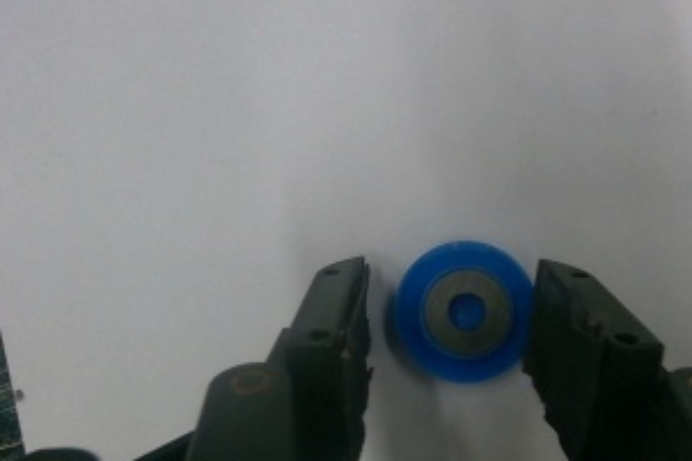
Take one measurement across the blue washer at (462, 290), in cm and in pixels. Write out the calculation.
True size ~ 2.9 cm
Edges: (462, 241), (462, 381)
Apparent size = 381 - 241 = 140 px
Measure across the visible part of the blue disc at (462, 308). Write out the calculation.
True size ~ 2.9 cm
Edges: (462, 241), (462, 381)
Apparent size = 381 - 241 = 140 px
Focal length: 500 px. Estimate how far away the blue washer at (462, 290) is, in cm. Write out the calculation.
Distance from the camera = focal length * true size / apparent size = 500 * 2.9 / 140 = 10.4 cm
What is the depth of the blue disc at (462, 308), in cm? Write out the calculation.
Distance from the camera = focal length * true size / apparent size = 500 * 2.9 / 140 = 10.4 cm
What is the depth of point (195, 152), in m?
0.112
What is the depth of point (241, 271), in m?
0.112
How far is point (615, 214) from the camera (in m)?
0.112
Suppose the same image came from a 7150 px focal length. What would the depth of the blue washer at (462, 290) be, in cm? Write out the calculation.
Distance from the camera = focal length * true size / apparent size = 7150 * 2.9 / 140 = 148.1 cm
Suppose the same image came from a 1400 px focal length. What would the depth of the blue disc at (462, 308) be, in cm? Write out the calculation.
Distance from the camera = focal length * true size / apparent size = 1400 * 2.9 / 140 = 29.0 cm
